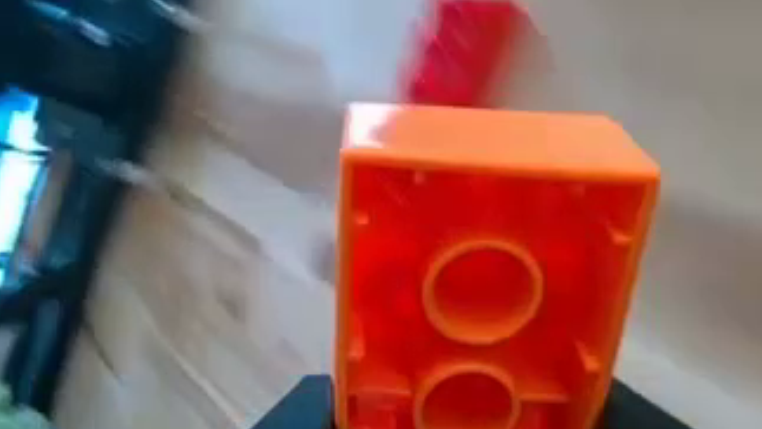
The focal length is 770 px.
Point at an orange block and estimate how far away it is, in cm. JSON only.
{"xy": [496, 199], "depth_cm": 7.9}
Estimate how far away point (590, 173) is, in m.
0.076
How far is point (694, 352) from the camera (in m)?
0.222
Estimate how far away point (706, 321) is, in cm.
22.1
